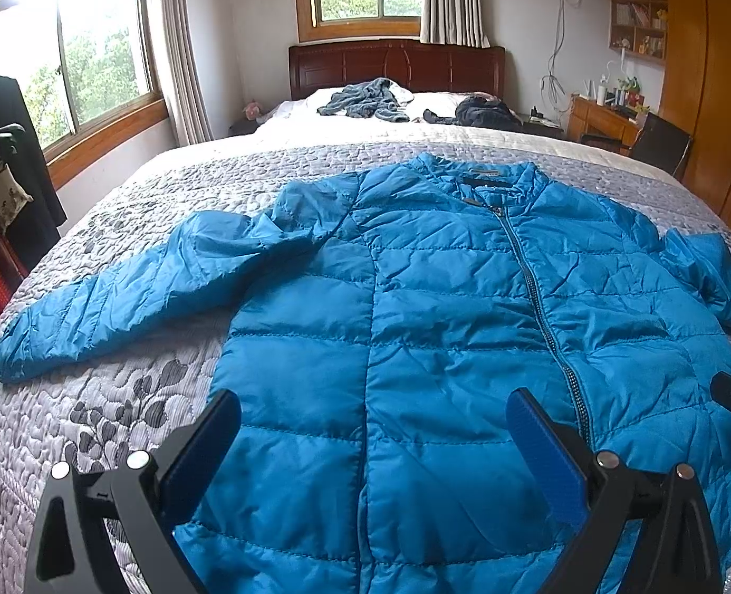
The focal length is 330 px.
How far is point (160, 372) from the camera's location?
20.7 centimetres

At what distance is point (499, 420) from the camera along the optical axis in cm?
14.3

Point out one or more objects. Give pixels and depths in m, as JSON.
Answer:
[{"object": "wooden headboard", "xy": [398, 68], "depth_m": 2.142}, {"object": "collar", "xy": [488, 179], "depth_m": 0.378}, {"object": "zip", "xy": [536, 295], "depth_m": 0.218}, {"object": "bed", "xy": [124, 410], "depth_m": 0.183}]

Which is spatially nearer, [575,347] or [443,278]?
[575,347]

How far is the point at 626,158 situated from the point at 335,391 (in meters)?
0.891

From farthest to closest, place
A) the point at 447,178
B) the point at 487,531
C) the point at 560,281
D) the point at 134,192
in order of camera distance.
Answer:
the point at 134,192
the point at 447,178
the point at 560,281
the point at 487,531

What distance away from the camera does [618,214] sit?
30.3 centimetres

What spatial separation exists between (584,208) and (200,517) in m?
0.445

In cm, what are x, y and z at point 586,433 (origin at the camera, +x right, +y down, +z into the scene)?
(11.5, 7.1, 12.9)

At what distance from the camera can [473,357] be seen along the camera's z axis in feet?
0.569

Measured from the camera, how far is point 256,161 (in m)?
0.507

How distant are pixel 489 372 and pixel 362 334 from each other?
0.077 meters

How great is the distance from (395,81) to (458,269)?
2623 mm

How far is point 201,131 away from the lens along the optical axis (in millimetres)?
1769

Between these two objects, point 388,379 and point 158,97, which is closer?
point 388,379

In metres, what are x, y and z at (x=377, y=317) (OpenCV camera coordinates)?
(0.008, 0.013, 0.203)

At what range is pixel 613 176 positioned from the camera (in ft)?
1.474

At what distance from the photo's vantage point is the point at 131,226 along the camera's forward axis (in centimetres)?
38.5
